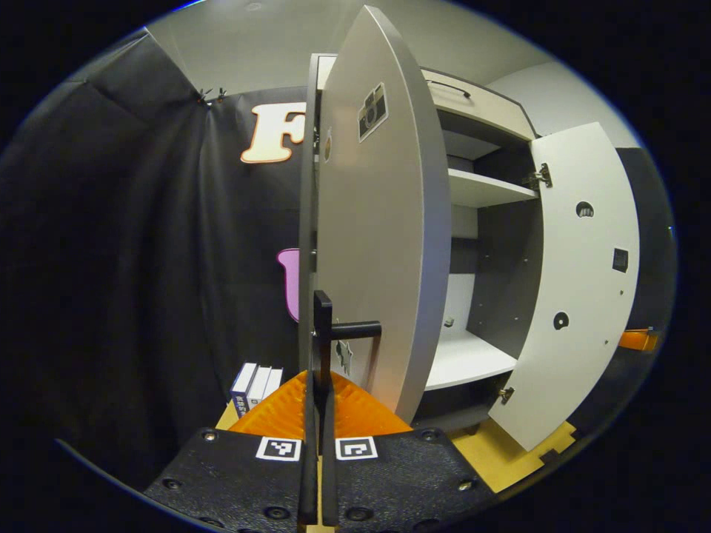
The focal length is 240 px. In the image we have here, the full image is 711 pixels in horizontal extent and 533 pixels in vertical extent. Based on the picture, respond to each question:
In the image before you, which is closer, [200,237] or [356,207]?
[356,207]

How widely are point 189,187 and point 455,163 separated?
33.20 inches

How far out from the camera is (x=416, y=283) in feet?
0.335

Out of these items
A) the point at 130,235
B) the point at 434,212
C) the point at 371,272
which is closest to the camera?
the point at 434,212

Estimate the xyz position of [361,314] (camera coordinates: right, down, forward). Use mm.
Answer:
(4, 39, 164)

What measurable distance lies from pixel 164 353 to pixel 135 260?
0.332 m

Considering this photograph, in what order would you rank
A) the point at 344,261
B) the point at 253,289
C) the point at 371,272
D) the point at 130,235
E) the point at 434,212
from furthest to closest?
the point at 253,289 > the point at 130,235 > the point at 344,261 > the point at 371,272 > the point at 434,212

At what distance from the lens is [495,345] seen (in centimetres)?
52.7

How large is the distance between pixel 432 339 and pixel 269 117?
2.983ft

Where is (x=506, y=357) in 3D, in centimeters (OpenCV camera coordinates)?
(38.7, 24.7, 46.1)

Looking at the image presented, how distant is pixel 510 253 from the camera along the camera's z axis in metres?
0.492

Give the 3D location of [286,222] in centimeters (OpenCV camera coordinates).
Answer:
(-21.6, -16.0, 71.1)

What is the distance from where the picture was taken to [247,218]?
2.263 feet

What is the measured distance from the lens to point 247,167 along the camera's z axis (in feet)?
2.185

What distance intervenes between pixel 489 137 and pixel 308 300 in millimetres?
538

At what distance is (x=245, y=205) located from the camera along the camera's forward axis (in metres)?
0.683

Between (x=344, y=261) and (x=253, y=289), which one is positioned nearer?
(x=344, y=261)

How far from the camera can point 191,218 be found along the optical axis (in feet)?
2.073

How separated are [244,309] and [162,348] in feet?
1.064

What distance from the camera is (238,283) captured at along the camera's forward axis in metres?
0.710

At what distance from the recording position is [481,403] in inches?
19.58

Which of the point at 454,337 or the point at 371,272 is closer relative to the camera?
the point at 371,272

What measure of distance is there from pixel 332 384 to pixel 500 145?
0.622m
